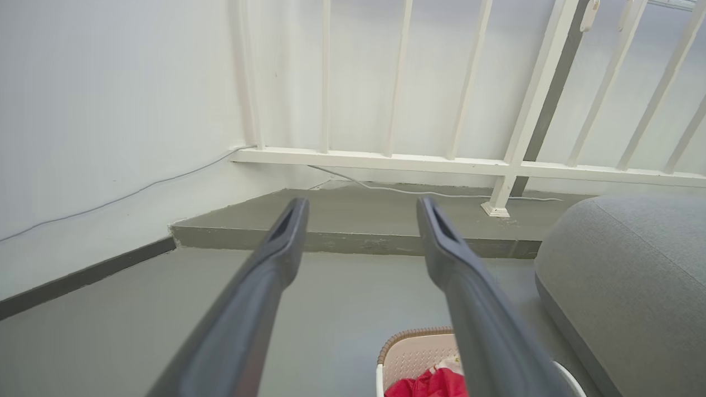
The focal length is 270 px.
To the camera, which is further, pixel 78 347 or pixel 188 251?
pixel 188 251

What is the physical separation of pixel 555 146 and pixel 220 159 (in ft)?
3.83

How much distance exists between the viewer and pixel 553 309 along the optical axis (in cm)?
59.6

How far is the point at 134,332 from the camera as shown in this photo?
564 millimetres

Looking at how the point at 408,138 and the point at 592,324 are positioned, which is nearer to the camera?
the point at 592,324

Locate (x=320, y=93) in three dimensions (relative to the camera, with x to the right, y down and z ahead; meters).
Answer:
(-0.113, -0.365, 0.936)

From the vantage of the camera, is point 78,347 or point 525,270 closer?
point 78,347

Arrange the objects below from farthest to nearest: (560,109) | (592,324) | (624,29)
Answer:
(560,109) > (624,29) > (592,324)

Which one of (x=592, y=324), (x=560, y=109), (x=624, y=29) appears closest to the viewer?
(x=592, y=324)

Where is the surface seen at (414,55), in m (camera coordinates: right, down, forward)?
(0.203, -0.473, 0.884)

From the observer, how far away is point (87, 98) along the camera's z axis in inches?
20.19

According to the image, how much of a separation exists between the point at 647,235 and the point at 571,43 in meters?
0.70

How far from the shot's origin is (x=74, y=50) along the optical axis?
468mm

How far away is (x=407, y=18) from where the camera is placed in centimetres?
63.0

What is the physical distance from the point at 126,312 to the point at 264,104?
2.060 feet

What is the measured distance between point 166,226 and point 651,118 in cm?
145.3

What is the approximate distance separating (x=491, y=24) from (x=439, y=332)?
0.91 m

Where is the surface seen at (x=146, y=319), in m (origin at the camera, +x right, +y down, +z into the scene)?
(-0.458, 0.270, 0.593)

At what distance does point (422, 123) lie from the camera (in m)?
1.01

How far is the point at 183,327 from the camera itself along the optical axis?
23.05 inches

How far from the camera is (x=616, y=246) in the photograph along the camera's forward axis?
46.1 cm

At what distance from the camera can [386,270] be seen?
2.532 ft

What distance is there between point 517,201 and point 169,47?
1.16 metres
